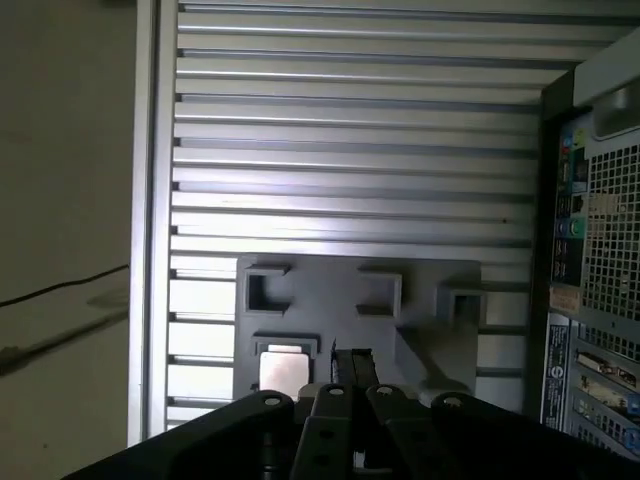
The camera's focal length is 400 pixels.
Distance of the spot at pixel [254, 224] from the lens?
35.6 cm
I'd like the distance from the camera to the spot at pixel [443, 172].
35.1 cm
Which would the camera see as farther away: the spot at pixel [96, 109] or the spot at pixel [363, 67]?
The spot at pixel [96, 109]
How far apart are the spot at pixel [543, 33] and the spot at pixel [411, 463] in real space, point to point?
39.4 cm
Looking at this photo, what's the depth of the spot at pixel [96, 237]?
119.1 cm
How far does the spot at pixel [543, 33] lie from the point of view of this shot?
34.3 cm
